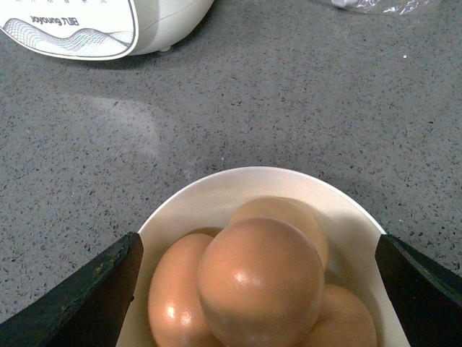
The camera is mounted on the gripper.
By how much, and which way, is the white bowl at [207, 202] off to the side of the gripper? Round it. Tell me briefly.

About 2 cm left, I think.

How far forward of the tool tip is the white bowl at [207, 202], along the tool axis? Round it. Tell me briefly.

I'd say 4 cm.

